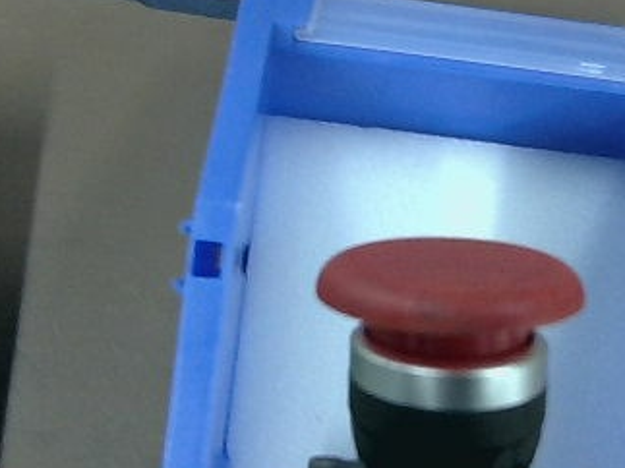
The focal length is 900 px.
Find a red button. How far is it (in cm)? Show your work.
Pixel: (442, 302)
Edge pixels: (326, 302), (583, 302)
Span in the image = 583 - 326 = 257 px
Physical span ≈ 4.0 cm
Depth = focal length · physical span / span in the image = 900 · 4.0 / 257 = 14.0 cm
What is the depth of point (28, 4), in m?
0.383
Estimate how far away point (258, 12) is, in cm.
32.6
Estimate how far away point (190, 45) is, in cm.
39.0
